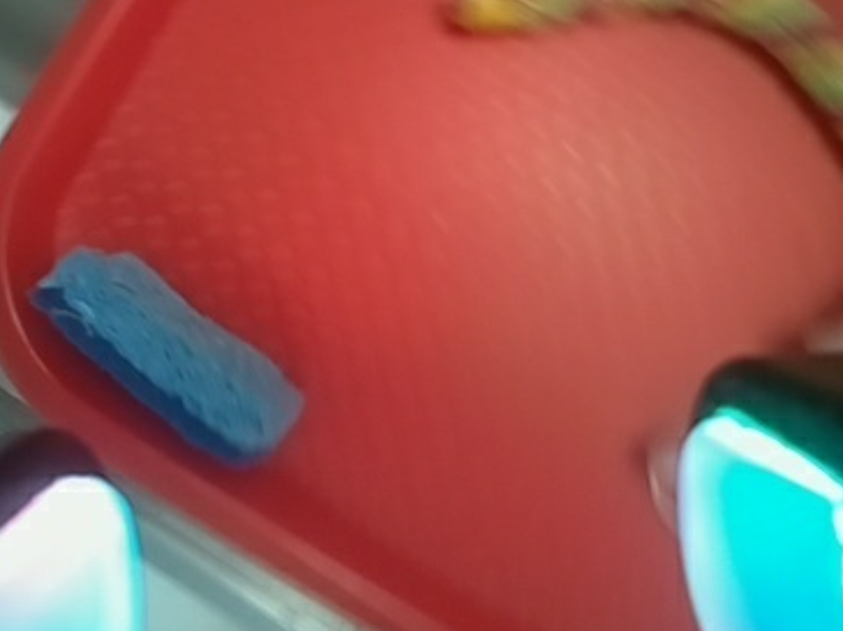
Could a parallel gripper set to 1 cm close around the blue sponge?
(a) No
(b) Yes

(a)

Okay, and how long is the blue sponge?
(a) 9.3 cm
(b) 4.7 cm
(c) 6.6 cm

(c)

